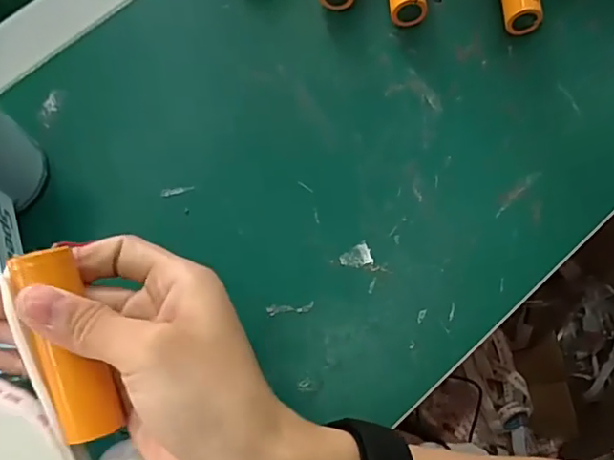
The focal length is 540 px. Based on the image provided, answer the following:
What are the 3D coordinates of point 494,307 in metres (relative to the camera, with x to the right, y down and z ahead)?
(0.103, 0.043, 0.287)

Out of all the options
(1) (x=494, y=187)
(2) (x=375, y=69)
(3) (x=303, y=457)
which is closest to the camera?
(3) (x=303, y=457)

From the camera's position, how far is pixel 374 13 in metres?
0.359

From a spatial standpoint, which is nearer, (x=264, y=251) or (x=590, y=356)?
(x=264, y=251)

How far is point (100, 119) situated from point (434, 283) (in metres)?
0.219

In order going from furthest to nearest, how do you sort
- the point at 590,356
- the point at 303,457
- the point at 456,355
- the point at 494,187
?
the point at 590,356 > the point at 494,187 > the point at 456,355 > the point at 303,457

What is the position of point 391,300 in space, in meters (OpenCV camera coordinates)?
(0.047, 0.040, 0.294)

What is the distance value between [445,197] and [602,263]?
0.652 metres

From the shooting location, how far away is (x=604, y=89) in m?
0.333

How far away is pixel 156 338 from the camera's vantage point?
178 millimetres

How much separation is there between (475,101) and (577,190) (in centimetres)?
8.1

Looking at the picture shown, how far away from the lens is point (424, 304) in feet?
0.956

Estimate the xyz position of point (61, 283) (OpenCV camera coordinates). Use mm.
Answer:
(-89, 21, 206)

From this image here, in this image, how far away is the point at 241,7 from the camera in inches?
14.41

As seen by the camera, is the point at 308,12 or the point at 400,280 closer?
the point at 400,280

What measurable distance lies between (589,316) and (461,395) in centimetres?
23.5

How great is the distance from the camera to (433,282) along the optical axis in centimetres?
29.6

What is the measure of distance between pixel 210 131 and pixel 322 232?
9.2cm

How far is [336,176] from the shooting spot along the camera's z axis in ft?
1.050

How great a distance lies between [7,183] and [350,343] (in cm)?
19.8

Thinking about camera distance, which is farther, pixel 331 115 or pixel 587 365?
pixel 587 365

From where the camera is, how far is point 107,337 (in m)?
0.179

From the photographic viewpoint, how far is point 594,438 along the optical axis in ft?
2.509
